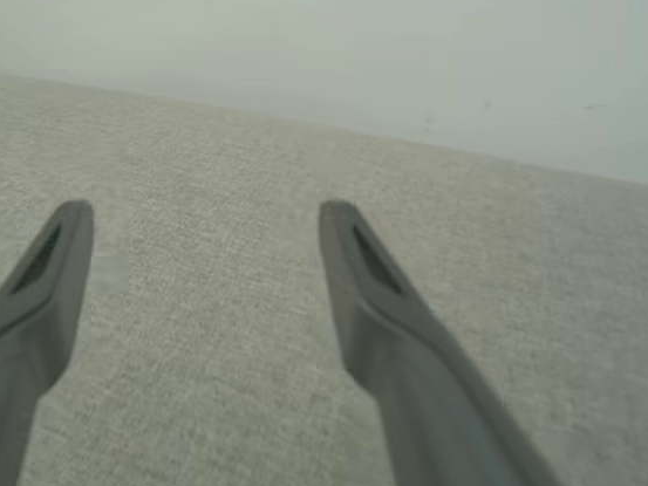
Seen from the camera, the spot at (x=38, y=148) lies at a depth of 0.27 m.
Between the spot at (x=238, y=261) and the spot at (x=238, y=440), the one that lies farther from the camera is the spot at (x=238, y=261).
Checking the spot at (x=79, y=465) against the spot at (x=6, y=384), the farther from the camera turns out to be the spot at (x=79, y=465).
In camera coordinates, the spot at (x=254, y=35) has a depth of 0.48 m.
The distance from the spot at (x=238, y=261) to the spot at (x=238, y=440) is 0.07 m.
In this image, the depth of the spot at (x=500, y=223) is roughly 0.25 m.
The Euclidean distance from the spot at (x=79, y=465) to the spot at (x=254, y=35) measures 0.41 m.
